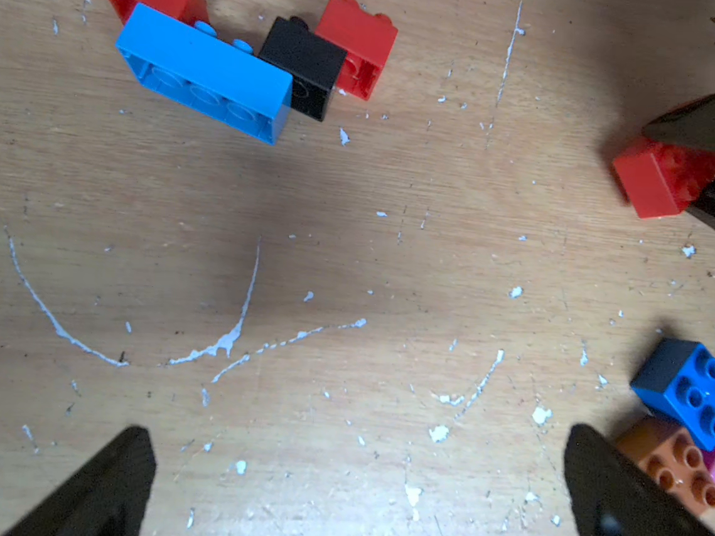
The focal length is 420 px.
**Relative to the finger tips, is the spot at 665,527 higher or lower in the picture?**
lower

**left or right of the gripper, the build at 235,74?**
left

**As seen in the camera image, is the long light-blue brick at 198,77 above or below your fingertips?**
above

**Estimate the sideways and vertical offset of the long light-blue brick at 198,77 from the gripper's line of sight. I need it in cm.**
left 6cm; up 6cm

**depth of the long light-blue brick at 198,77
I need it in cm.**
16cm

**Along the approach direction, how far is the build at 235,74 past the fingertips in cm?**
10cm

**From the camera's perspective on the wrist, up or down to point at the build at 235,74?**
up

